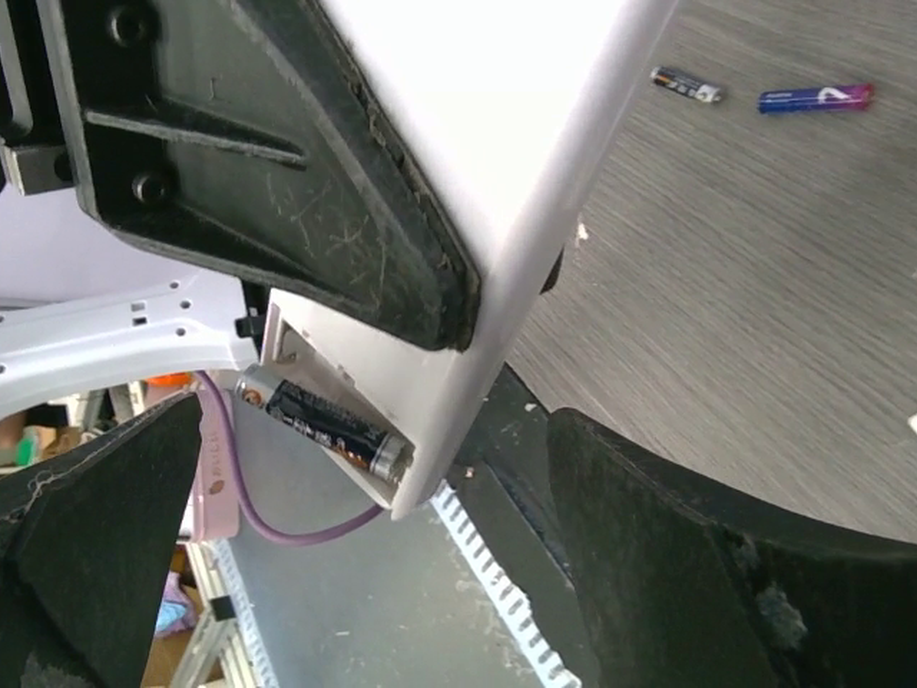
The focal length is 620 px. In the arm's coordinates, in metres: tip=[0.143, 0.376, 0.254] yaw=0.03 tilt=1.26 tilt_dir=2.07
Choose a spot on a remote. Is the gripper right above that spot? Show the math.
Remote: pixel (489, 129)
Going straight down, the gripper lands at: (370, 416)
Offset right in the image ≈ 0.067 m
Offset up in the image ≈ 0.038 m
Image right, in the arm's axes = (cos(yaw), sin(yaw)) = (cos(0.03), sin(0.03)) = (1.000, 0.030)
Image up, in the arm's axes = (-sin(yaw), cos(yaw)) = (-0.030, 1.000)
Move = offset right × image right + offset up × image up = 0.067 × (1.000, 0.030) + 0.038 × (-0.030, 1.000) = (0.066, 0.040) m
Goal = tip + move = (0.143, 0.376) + (0.066, 0.040) = (0.209, 0.416) m
Distance to move = √(0.066² + 0.040²) = 0.077 m
Lined up (within 0.02 m)? 0.077 ≥ 0.02, so no
